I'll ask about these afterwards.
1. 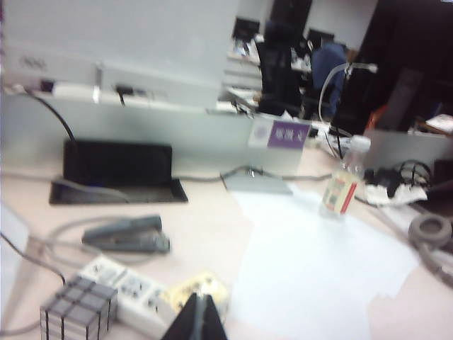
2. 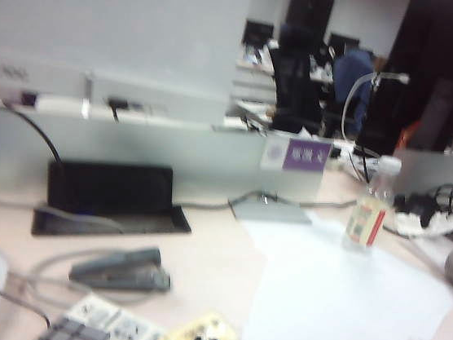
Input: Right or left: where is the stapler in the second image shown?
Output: left
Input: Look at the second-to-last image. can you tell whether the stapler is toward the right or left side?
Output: left
